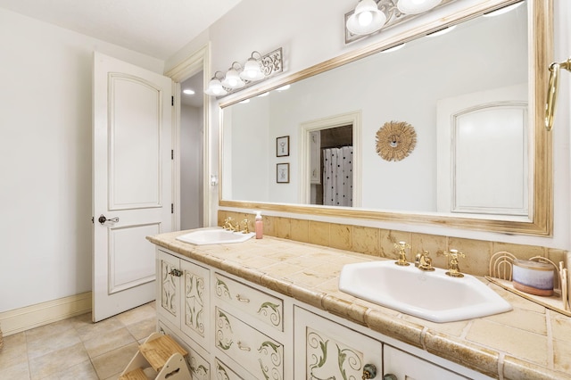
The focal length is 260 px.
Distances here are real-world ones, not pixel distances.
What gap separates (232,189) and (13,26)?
6.95ft

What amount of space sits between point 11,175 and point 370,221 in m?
2.67

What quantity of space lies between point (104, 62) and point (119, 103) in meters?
0.33

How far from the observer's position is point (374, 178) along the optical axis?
1273 millimetres

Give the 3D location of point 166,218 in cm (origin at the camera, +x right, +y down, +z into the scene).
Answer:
(-122, 30, 269)

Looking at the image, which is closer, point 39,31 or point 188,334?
point 188,334

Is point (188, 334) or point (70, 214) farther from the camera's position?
point (70, 214)

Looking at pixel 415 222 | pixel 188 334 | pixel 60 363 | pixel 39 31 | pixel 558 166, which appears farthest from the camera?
pixel 39 31

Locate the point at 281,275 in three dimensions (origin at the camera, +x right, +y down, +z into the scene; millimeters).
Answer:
(-15, 311, 961)

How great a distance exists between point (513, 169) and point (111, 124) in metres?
2.70

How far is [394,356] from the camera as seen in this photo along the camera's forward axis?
0.67 metres

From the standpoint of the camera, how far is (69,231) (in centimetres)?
233

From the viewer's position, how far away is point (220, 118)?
213 cm

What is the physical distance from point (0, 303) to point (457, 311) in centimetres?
301

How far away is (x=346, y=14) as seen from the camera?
130 cm

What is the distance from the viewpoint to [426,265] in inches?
38.2

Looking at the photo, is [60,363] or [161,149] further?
[161,149]

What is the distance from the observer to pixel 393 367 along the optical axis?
2.20ft

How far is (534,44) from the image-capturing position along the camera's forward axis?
856 mm

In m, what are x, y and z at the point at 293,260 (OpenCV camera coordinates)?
(0.04, 0.31, 1.17)

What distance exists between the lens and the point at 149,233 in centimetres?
256

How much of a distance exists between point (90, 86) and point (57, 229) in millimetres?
1324

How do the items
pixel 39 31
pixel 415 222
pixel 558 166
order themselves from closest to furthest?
1. pixel 558 166
2. pixel 415 222
3. pixel 39 31
